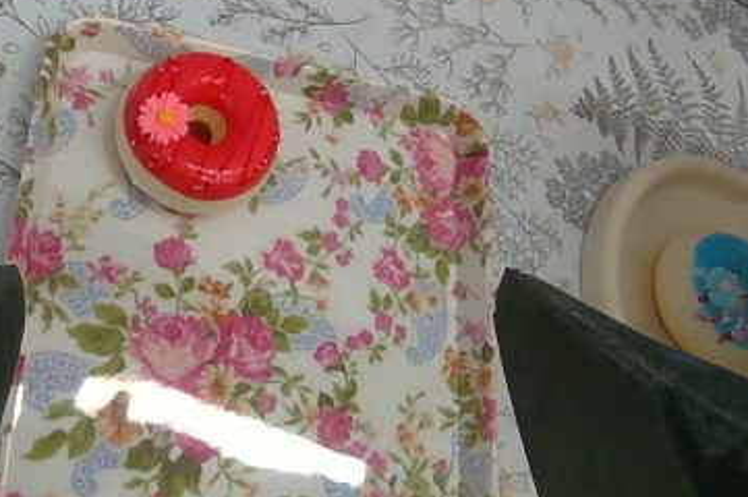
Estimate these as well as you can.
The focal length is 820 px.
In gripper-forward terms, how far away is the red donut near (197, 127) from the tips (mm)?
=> 154 millimetres
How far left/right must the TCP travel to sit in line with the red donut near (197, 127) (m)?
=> left 0.028 metres
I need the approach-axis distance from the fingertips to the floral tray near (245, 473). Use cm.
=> 3.8 centimetres
